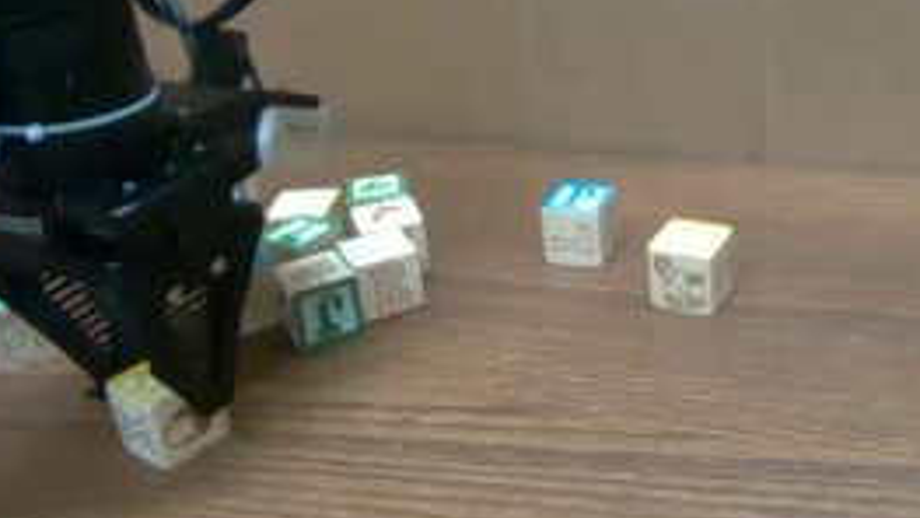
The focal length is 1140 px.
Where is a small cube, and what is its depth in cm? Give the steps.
Pixel: (162, 432)
Opposite edges: (105, 387), (203, 447)
Apparent size = √((203 − 105)² + (447 − 387)²) = 115 px
Actual size ≈ 4.3 cm
Depth = focal length × actual size ÷ apparent size = 1140 × 4.3 ÷ 115 = 42.6 cm
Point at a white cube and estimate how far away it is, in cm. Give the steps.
Pixel: (690, 250)
Opposite edges: (690, 222), (690, 313)
Apparent size = 313 − 222 = 91 px
Actual size ≈ 4.0 cm
Depth = focal length × actual size ÷ apparent size = 1140 × 4.0 ÷ 91 = 50.1 cm
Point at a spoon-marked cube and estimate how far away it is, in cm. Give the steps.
Pixel: (327, 320)
Opposite edges: (310, 256), (332, 344)
Apparent size = √((332 − 310)² + (344 − 256)²) = 91 px
Actual size ≈ 4.0 cm
Depth = focal length × actual size ÷ apparent size = 1140 × 4.0 ÷ 91 = 50.1 cm
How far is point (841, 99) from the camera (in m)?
0.619
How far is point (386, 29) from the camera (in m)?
0.708
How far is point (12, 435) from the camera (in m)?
0.456
